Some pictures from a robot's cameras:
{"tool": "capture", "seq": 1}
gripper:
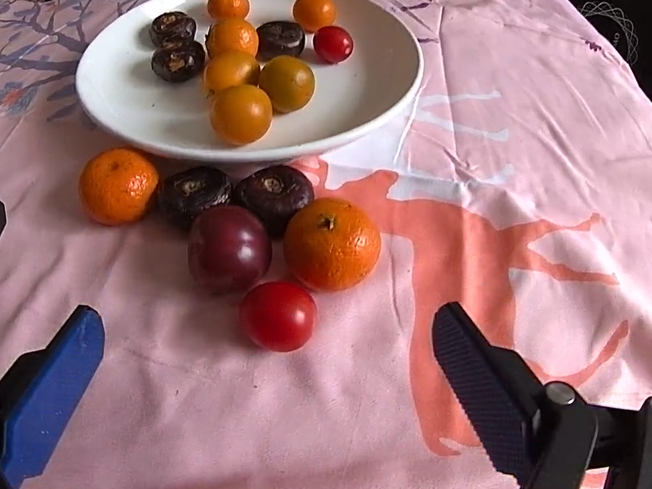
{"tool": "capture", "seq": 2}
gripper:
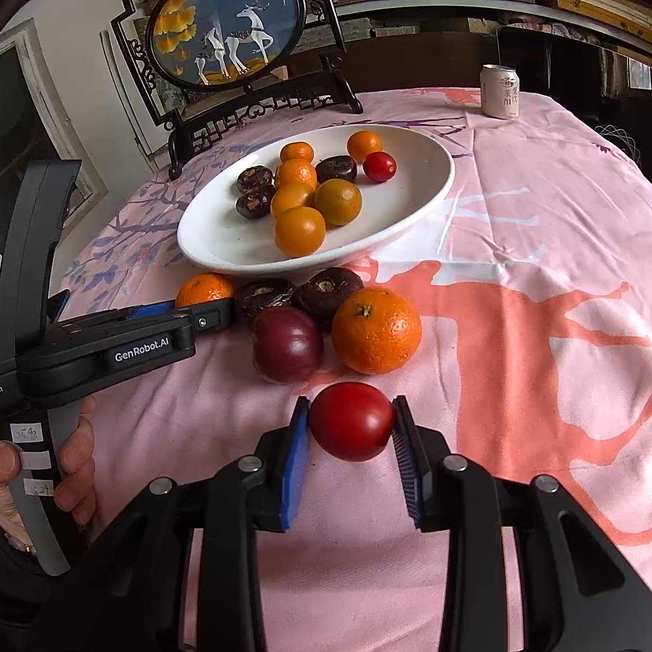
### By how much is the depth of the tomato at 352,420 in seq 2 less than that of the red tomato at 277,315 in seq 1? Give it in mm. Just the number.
58

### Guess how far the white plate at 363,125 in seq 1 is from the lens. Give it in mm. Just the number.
217

